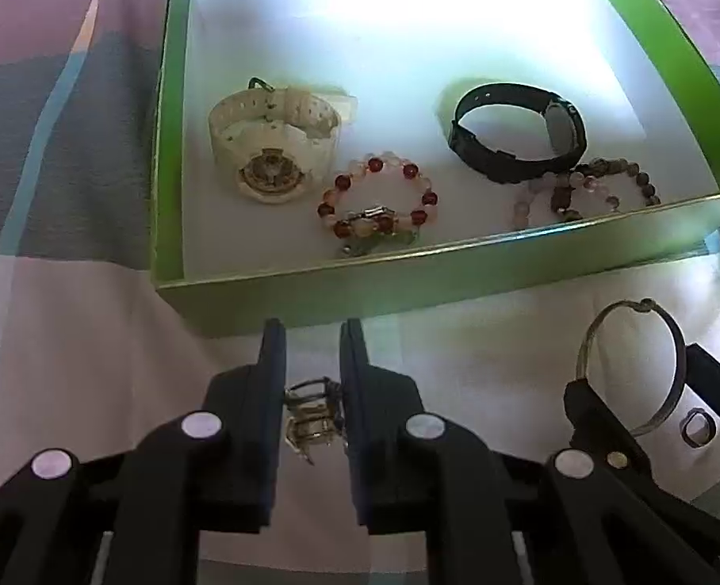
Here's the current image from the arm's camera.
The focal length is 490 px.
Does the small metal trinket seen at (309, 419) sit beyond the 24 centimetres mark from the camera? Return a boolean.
false
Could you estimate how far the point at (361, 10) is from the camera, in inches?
10.7 inches
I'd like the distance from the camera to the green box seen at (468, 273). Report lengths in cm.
18.0 centimetres
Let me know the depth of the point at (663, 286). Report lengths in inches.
9.0 inches
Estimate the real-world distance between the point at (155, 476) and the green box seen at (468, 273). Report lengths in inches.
5.5 inches
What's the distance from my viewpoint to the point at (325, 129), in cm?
22.3 centimetres
